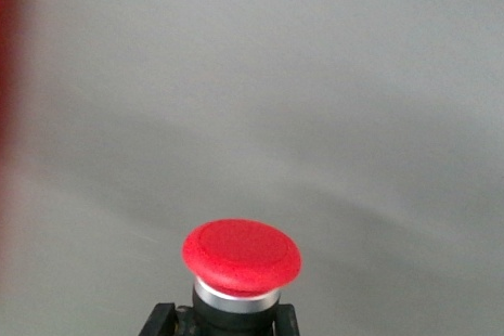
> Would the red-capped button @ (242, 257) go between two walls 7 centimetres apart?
Yep
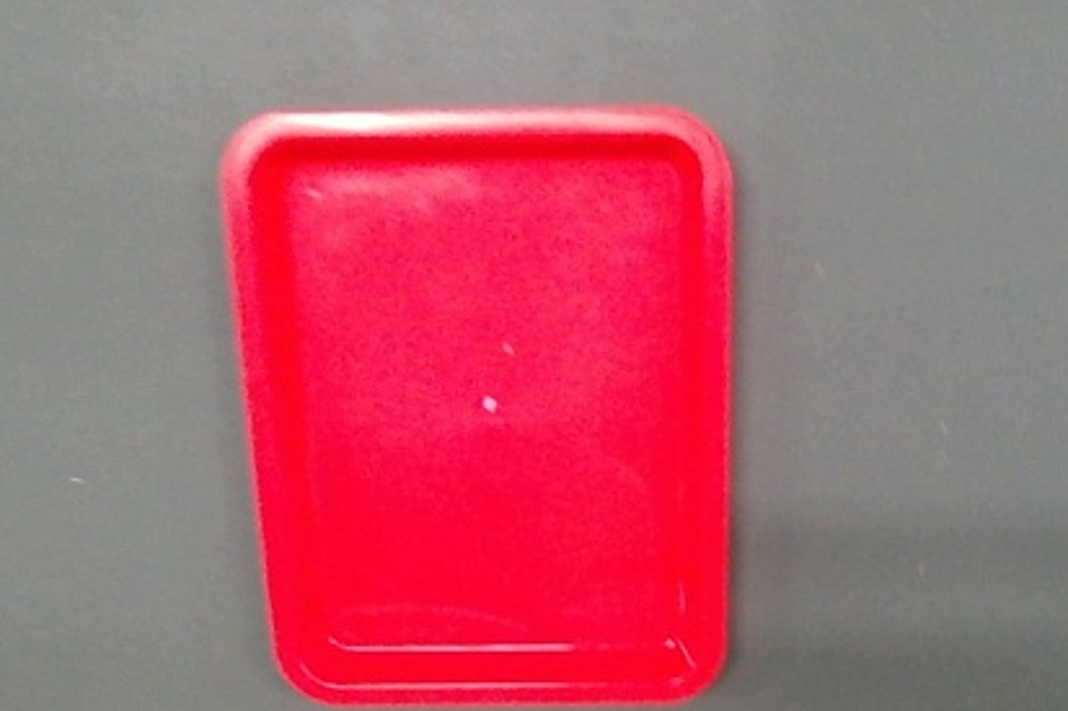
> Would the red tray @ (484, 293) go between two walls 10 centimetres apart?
Nope
